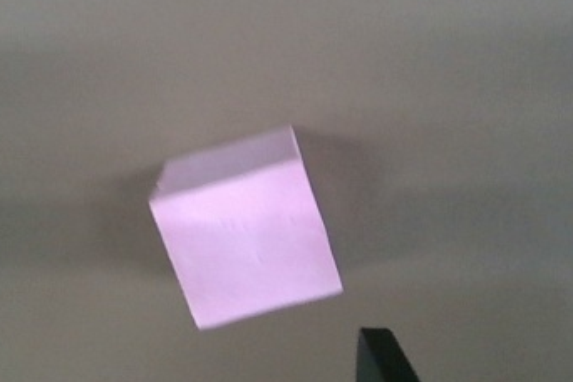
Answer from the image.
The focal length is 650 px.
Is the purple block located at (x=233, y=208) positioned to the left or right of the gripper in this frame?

Right.

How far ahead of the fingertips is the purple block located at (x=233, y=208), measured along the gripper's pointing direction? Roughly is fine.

4 inches.

